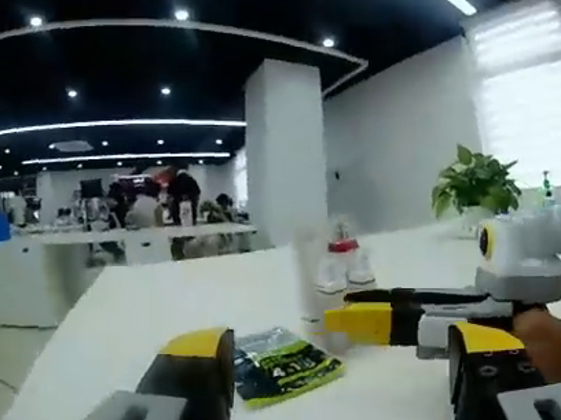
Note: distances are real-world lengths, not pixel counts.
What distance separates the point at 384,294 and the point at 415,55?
3.140 meters

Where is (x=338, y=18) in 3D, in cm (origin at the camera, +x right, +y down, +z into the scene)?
(46.1, -175.7, 221.2)

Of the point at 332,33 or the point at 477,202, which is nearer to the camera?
the point at 477,202

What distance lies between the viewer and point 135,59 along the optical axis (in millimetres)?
2793

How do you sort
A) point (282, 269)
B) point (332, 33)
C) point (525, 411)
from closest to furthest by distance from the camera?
1. point (525, 411)
2. point (282, 269)
3. point (332, 33)

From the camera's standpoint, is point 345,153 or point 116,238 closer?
point 116,238

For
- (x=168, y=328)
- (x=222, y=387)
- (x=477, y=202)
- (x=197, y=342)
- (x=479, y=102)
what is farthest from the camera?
(x=479, y=102)

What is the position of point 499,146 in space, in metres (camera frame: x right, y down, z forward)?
(1.791, -0.525, 1.862)

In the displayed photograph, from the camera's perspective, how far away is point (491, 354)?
67mm

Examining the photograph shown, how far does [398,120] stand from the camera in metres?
2.789

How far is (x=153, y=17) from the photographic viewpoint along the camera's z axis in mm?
2038

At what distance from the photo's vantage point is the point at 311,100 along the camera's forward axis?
2.938 meters

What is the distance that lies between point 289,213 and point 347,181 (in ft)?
3.647

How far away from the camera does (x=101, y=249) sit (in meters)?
2.600

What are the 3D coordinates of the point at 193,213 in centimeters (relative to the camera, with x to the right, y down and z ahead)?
(-94.8, 4.4, 305.0)

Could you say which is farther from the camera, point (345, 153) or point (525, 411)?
point (345, 153)

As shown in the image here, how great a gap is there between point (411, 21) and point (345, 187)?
2.138 metres

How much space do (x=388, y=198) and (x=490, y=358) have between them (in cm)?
310.5

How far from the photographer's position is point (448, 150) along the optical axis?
2292mm

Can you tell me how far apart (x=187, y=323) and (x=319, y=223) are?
0.275m

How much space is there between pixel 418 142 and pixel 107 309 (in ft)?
9.322

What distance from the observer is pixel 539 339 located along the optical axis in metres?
0.119

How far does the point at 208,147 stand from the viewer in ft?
16.851
